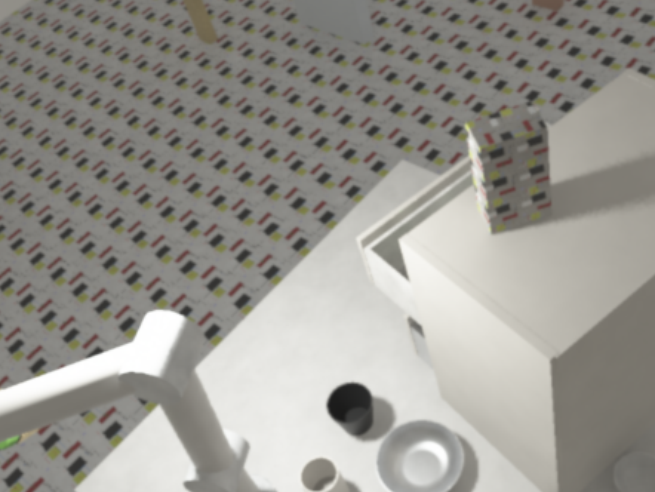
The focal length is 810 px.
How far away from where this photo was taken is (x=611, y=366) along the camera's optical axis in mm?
1166

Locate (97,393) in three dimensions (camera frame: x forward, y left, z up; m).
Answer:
(1.105, 0.312, -0.201)

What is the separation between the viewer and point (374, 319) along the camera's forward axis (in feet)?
5.743

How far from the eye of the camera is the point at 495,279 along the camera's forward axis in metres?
1.144

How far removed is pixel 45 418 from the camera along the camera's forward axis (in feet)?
3.689

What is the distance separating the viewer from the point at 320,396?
165.4 cm

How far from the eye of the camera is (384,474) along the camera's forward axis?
1.480 metres

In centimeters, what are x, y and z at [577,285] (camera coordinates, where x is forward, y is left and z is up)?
(110.3, -34.5, -5.5)

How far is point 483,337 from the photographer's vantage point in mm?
1186

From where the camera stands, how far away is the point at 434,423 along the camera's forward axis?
1.507m

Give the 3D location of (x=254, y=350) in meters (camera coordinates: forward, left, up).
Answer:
(1.775, 0.160, -0.230)

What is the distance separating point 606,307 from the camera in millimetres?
1068
